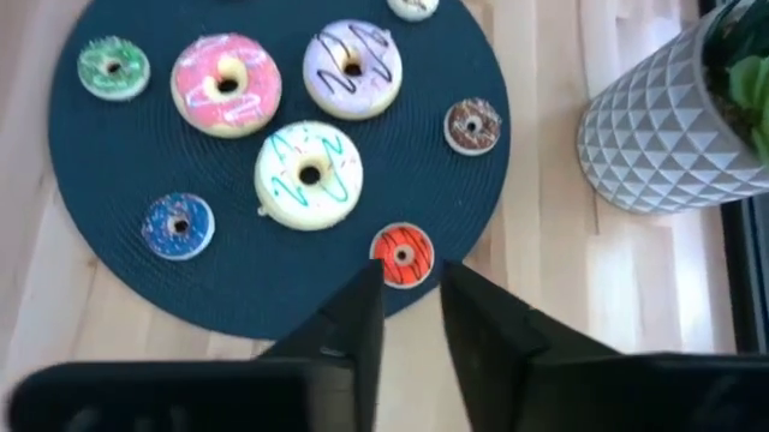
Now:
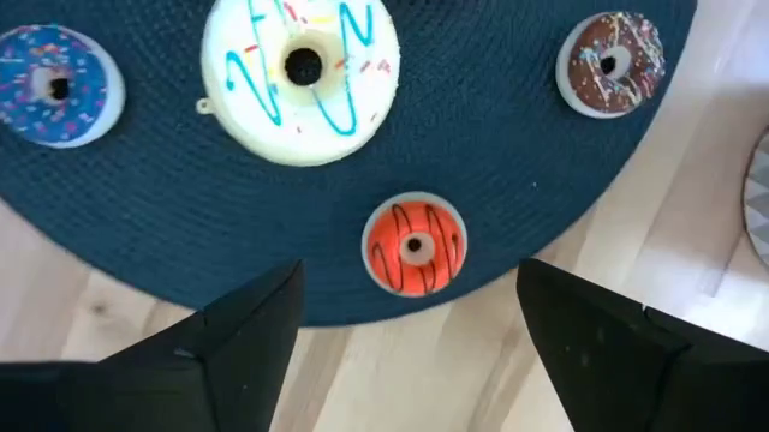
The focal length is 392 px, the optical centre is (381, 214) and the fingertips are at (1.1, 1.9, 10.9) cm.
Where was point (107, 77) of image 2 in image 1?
[207, 211]
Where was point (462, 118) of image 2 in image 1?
[404, 177]
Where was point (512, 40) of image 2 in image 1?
[416, 130]
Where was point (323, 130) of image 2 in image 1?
[331, 202]
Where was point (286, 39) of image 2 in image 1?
[298, 164]
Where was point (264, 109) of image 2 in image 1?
[297, 200]
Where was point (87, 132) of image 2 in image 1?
[202, 244]
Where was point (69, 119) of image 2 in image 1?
[192, 238]
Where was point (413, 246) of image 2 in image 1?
[401, 256]
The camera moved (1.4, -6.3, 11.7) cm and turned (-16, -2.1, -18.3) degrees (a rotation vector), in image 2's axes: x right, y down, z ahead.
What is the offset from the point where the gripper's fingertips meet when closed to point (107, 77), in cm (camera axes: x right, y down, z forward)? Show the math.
In image 1: (207, 211)
Lens distortion: small
Corrected for the turn = (207, 211) rotated by (16, 2.1, 18.3) degrees = (242, 45)
Shift in x = 242 - 107 = 135 px
Pixels from centre = 242 - 381 = -139 px
Depth = (focal length * move right - pixels from centre * move ahead) / shift = (392 * 1.4 - (-139) * 11.7) / 135 = (548.8 - (-1626.3)) / 135 = 2175.1 / 135 = 16.1 cm
Right of the camera ≈ -11.4 cm
Down from the camera ≈ -5.7 cm
From the fingertips = (right, down, depth) - fingertips = (-11.4, -5.7, 16.1) - (1.1, 1.9, 10.9) = (-12.5, -7.6, 5.2) cm
Would the fingertips close on that exact spot? no
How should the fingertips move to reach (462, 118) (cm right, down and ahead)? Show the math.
In image 1: (404, 177)
Lens distortion: small
Corrected for the turn = (404, 177) rotated by (16, 2.1, 18.3) degrees = (450, 75)
Shift in y = 75 - 118 = -43 px
Pixels from centre = 75 - 214 = -139 px
Depth = (focal length * move down - pixels from centre * move ahead) / shift = (392 * (-6.3) - (-139) * 11.7) / (-43) = (-2469.6 - (-1626.3)) / (-43) = -843.3 / (-43) = 19.6 cm
Right of the camera = (x - centre x) * depth / focal length = (462 - 381) * 19.6 / 392 = 4.1 cm
Down from the camera = (y - centre y) * depth / focal length = (118 - 214) * 19.6 / 392 = -4.8 cm
From the fingertips = (right, down, depth) - fingertips = (4.1, -4.8, 19.6) - (1.1, 1.9, 10.9) = (3.0, -6.7, 8.7) cm
Would the fingertips close on that exact spot? no
